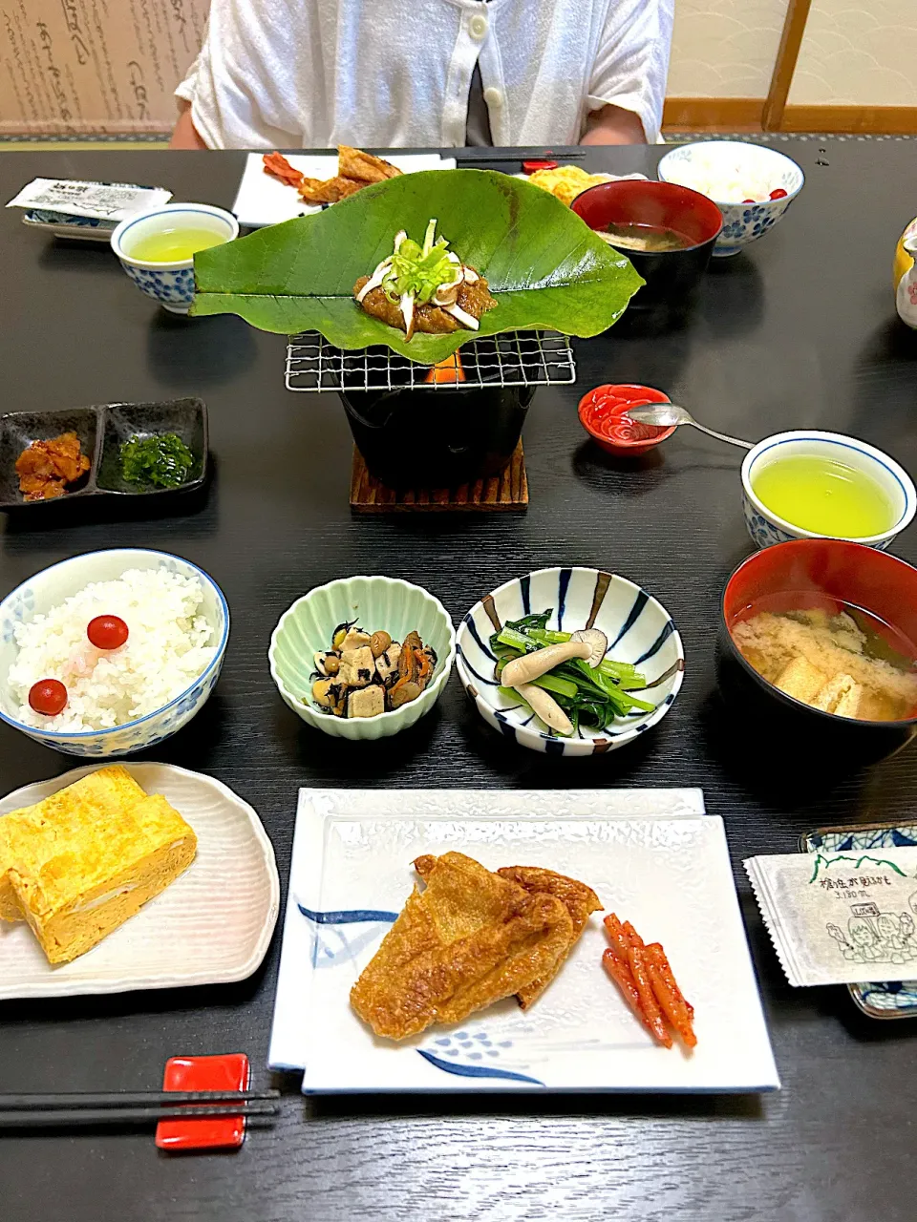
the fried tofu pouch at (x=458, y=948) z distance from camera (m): 0.48
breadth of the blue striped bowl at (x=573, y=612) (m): 0.13
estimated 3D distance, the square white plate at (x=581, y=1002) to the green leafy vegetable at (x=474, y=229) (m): 0.46
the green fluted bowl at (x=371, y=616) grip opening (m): 0.11
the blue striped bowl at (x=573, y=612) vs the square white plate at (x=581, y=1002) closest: square white plate
